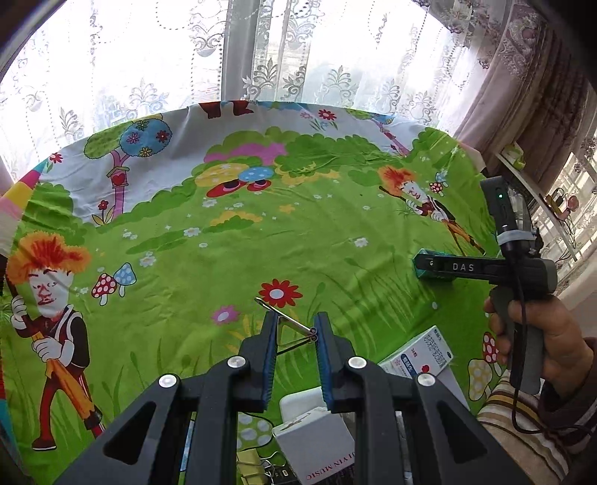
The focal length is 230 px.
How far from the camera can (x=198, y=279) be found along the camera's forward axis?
0.722 ft

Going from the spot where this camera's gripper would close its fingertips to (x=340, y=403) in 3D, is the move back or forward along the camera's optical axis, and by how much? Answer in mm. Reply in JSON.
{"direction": "back", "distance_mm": 67}

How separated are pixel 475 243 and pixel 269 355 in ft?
1.469

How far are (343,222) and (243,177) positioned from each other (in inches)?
6.46

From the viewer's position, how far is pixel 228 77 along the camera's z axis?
15.08 inches

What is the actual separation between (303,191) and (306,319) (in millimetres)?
192

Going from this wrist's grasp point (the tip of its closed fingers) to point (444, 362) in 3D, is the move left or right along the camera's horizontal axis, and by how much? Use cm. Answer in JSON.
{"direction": "right", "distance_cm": 13.8}

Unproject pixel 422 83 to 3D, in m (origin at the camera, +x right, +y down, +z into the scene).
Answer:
(0.446, -0.610, 0.534)

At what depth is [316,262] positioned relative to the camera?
255mm

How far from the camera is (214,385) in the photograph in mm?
63

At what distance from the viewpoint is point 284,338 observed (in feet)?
0.657

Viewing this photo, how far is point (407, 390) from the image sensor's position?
63 millimetres

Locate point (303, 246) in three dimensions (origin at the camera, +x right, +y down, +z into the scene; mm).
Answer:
(11, -14, 266)

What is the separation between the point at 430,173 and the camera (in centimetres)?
42.9

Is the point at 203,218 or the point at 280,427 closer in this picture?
the point at 280,427

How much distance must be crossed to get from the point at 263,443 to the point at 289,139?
456 mm

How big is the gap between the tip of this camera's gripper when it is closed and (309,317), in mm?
90

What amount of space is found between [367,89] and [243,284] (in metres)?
0.614

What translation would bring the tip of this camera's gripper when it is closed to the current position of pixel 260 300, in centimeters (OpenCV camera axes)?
(-3.2, 0.6, 8.7)

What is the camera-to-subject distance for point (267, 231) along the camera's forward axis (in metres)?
0.271

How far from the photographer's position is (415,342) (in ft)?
0.568

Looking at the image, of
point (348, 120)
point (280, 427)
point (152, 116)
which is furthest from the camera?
point (348, 120)

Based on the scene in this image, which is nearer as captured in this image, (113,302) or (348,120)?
(113,302)

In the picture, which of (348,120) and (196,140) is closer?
(196,140)

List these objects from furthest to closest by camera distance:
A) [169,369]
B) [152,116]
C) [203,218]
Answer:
[152,116] > [203,218] > [169,369]

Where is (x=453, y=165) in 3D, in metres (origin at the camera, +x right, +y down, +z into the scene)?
(0.358, -0.209, 0.397)

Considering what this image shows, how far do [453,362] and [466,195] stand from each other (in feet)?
1.193
